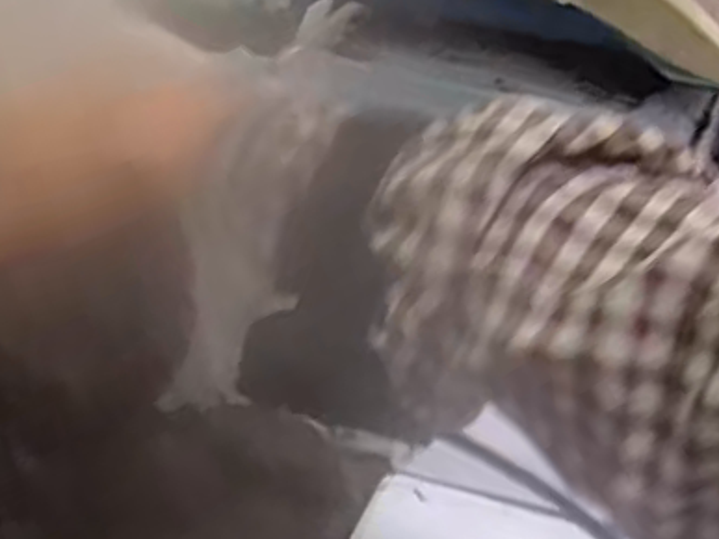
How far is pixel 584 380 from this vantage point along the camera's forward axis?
0.886 feet

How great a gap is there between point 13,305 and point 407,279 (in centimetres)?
40.1

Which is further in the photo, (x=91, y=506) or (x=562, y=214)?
(x=91, y=506)

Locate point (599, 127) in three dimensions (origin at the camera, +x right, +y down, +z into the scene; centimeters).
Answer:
(6.8, -4.0, 30.7)

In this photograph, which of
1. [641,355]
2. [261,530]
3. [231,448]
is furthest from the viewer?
[231,448]

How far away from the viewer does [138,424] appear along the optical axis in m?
0.61

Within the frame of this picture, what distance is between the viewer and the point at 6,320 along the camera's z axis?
640 millimetres

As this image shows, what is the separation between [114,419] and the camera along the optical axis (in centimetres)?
61.3

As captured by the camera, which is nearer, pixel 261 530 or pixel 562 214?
pixel 562 214

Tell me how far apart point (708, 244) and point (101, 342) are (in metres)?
0.44

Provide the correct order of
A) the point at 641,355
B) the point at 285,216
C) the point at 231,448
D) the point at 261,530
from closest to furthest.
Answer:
the point at 641,355, the point at 285,216, the point at 261,530, the point at 231,448

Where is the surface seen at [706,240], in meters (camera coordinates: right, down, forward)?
(0.083, -0.007, 0.260)

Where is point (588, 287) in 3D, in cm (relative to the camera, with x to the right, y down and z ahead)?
(5.7, 0.4, 27.2)

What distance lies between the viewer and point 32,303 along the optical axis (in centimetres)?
64.0

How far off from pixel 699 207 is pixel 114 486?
0.39 meters

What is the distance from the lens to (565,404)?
0.28 meters

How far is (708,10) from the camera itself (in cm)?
66.9

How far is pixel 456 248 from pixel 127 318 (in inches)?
14.81

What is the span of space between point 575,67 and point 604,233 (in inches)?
18.66

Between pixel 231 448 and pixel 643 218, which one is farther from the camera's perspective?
pixel 231 448

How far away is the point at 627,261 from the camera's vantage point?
0.27 m

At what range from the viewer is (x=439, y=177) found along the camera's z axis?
0.29 metres

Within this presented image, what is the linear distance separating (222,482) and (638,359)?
0.36 m
